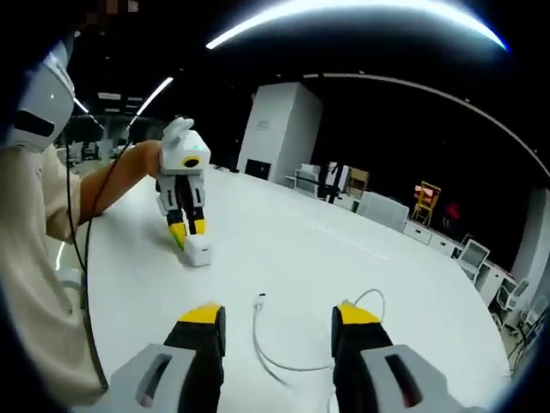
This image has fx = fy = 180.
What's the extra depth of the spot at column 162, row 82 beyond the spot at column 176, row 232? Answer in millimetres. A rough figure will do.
2558

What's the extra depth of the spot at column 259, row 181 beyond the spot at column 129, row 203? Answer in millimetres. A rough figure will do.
1054

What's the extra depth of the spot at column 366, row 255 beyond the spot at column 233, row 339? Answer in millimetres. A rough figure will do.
300

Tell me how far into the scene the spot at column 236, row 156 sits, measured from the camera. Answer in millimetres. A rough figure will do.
3570

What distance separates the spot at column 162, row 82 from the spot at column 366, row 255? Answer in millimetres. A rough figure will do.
5139

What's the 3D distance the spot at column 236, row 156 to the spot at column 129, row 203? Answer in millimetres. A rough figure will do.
3478

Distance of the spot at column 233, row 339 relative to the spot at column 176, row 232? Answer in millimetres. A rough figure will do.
177

